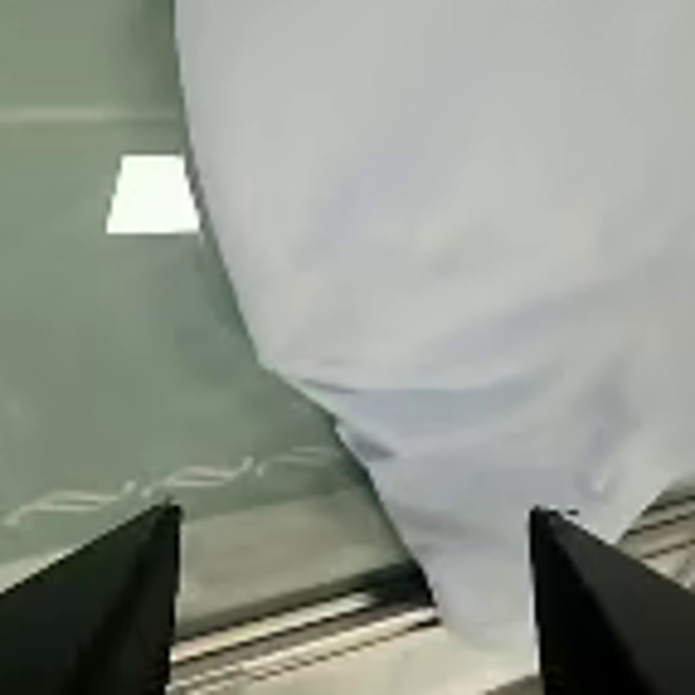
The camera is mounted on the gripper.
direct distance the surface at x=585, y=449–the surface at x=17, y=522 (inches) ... 8.1
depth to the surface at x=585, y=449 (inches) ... 16.3
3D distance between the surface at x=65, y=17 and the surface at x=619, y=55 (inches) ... 5.8
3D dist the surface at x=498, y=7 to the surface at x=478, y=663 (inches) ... 12.1
